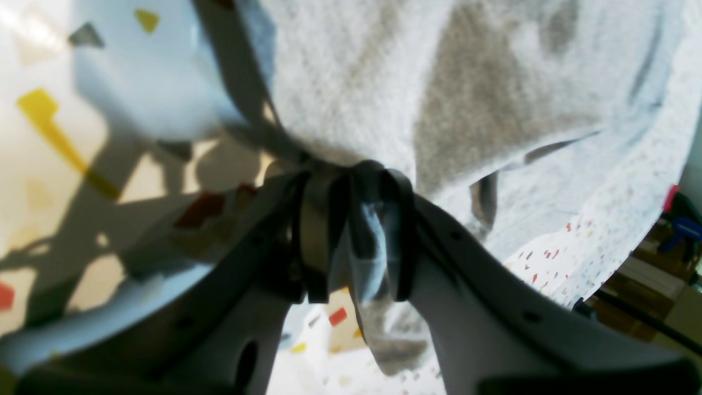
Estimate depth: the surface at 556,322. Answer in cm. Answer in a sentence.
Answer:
The estimated depth of the surface at 556,322 from the camera is 5.3 cm.
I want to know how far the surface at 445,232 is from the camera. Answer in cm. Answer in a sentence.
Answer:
From the viewpoint of this photo, the surface at 445,232 is 7.9 cm away.
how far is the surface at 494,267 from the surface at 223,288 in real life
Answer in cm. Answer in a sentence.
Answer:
The 3D distance between the surface at 223,288 and the surface at 494,267 comes to 5.8 cm.
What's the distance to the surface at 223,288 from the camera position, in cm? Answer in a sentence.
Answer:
The camera is separated from the surface at 223,288 by 6.4 cm.
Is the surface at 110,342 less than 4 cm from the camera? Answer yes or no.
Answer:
no
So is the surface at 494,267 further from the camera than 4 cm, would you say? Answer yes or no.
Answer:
yes
